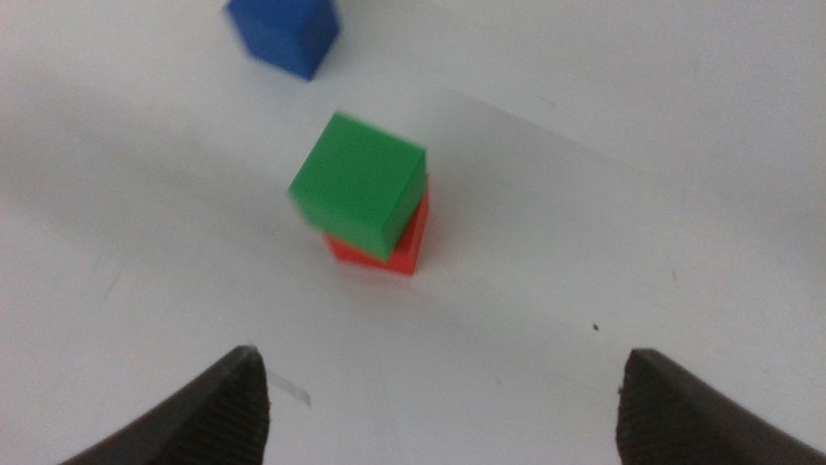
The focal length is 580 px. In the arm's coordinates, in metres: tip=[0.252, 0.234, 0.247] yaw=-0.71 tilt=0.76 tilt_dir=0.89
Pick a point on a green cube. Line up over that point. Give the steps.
Green cube: pixel (358, 181)
Spot straight below the gripper: (436, 450)
Gap right in the image ~ -0.039 m
Gap up in the image ~ 0.119 m
Image right, in the arm's axes = (cos(yaw), sin(yaw)) = (cos(-0.71), sin(-0.71)) = (0.758, -0.652)
Image up, in the arm's axes = (-sin(yaw), cos(yaw)) = (0.652, 0.758)
Move = gap right * image right + gap up * image up = -0.039 * (0.758, -0.652) + 0.119 * (0.652, 0.758) = (0.048, 0.116) m
Target = tip + move = (0.252, 0.234) + (0.048, 0.116) = (0.300, 0.350) m
Length of the move = sqrt(0.048**2 + 0.116**2) = 0.126 m
Lined up before moving (within 0.02 m)? 0.126 >= 0.02, so no
